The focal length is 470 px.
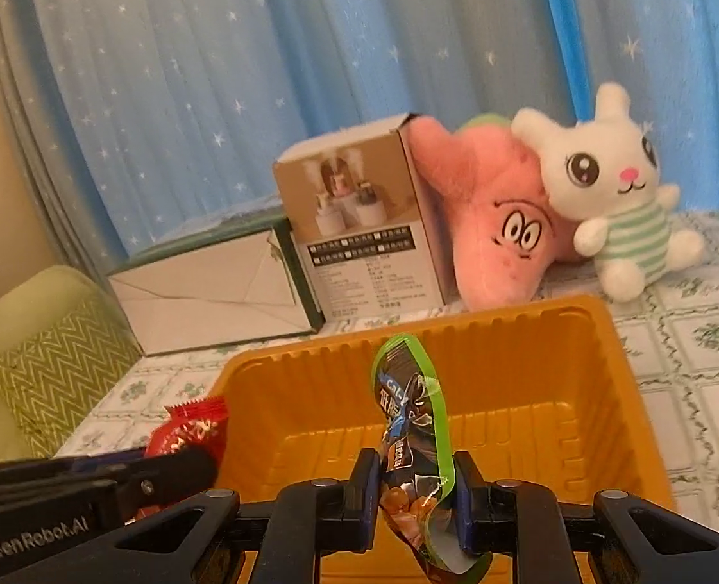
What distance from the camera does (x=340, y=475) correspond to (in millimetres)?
302

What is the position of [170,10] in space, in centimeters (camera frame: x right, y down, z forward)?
(-37.7, -55.0, 76.2)

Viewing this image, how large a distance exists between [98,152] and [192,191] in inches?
14.94

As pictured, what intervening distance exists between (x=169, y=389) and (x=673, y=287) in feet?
1.72

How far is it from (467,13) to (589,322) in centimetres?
45.4

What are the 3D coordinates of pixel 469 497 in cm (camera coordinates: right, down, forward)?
(2.3, 4.4, 9.5)

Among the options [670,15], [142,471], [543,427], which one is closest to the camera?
[142,471]

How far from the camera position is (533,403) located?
0.971 feet

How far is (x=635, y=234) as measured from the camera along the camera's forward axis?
0.35 metres

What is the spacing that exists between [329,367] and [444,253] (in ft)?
0.65

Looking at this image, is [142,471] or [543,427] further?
[543,427]

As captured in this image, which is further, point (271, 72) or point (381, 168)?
point (271, 72)

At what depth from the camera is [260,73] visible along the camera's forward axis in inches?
30.28

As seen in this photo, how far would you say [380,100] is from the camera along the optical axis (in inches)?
27.63

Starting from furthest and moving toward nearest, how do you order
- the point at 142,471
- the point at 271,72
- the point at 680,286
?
the point at 271,72 → the point at 680,286 → the point at 142,471

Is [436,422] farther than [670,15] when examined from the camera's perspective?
No

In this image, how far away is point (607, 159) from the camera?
34.6 cm

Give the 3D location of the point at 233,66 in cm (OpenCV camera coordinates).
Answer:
(-23.3, -40.7, 77.5)

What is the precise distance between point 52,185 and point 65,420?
0.71 meters

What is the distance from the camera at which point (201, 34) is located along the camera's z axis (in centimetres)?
76.0

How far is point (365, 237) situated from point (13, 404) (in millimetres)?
1083

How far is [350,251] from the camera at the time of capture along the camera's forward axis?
18.64 inches

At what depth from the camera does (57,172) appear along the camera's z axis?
1.19 m
